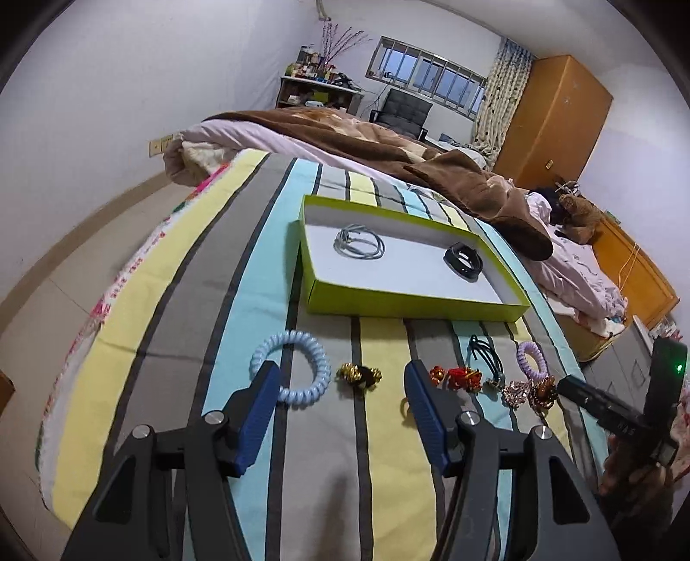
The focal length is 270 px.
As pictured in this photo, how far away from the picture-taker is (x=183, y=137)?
535mm

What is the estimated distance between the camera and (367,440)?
5.90 inches

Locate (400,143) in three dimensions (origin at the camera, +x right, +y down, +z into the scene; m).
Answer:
(0.280, -0.721, 1.069)

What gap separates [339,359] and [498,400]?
0.15 m

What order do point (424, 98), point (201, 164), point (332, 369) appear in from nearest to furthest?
point (332, 369)
point (201, 164)
point (424, 98)

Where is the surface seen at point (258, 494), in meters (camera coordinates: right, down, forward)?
(-0.044, 0.106, 0.109)

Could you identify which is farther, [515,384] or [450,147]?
[450,147]

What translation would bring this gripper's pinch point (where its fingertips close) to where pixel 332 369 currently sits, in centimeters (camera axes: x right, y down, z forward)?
(-0.6, 1.6, 5.2)

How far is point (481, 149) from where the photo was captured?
6.685ft

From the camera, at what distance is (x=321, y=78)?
1936 mm

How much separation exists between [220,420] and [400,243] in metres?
0.30

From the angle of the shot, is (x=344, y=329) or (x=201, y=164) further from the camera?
(x=201, y=164)

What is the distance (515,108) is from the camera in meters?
1.66

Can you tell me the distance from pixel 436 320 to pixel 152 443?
24.6cm

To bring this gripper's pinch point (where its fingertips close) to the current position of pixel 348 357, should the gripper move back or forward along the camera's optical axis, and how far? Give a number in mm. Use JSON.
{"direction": "forward", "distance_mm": 63}

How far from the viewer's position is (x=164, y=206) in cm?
105.3

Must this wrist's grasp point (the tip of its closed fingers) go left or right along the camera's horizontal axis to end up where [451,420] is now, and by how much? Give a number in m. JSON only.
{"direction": "right", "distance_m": 0.036}

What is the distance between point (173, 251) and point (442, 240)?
1.132ft

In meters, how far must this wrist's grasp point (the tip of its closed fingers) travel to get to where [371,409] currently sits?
0.06

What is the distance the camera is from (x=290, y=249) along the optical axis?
25.9 cm

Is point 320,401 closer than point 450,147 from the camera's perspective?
Yes

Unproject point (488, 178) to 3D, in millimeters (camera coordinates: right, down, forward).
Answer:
(709, -568, 1033)

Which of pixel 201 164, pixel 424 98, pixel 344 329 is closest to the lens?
pixel 344 329

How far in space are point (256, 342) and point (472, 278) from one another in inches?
11.37

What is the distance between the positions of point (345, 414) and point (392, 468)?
0.156ft

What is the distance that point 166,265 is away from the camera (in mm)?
195

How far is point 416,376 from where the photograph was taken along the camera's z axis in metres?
0.10
